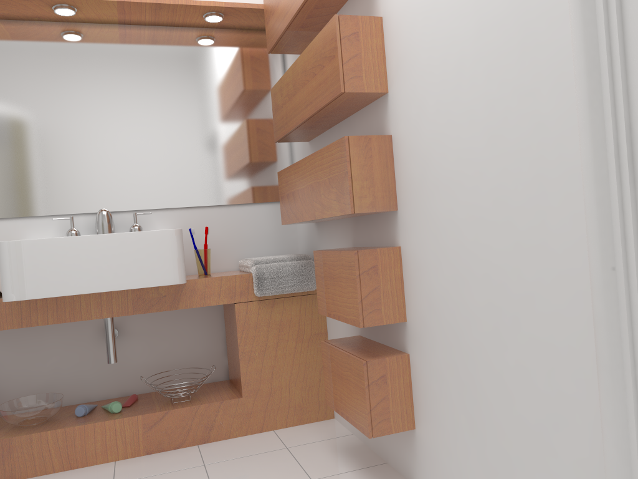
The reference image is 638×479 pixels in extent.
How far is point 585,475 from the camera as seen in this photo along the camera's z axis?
3.62ft

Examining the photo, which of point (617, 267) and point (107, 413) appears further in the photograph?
point (107, 413)

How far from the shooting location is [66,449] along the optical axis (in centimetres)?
220

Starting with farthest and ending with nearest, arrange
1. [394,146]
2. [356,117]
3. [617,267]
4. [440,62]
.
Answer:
[356,117] > [394,146] > [440,62] > [617,267]

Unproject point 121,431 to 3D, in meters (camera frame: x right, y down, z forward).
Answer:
(-0.81, 0.79, 2.27)

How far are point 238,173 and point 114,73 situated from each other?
0.74 meters

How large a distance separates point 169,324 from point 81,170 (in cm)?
83

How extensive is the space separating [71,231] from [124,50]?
90 centimetres

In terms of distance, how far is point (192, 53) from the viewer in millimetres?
2730

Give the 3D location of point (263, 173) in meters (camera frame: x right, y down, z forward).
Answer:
(-0.29, -0.34, 2.83)

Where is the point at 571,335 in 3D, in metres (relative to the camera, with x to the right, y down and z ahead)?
(0.51, 0.19, 1.11)

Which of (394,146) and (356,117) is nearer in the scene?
(394,146)

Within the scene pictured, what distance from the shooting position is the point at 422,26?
1.56m

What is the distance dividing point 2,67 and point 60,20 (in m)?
0.33

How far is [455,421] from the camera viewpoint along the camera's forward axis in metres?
1.56

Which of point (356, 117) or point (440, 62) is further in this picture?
point (356, 117)

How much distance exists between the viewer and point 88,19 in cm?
253

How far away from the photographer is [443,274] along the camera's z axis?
5.10 feet

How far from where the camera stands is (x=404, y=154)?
1715 mm

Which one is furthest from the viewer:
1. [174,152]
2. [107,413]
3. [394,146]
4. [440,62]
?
[174,152]

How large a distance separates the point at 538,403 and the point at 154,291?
1613 mm

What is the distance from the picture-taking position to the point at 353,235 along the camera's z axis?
2.16 metres

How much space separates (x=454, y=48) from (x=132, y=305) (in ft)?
5.29
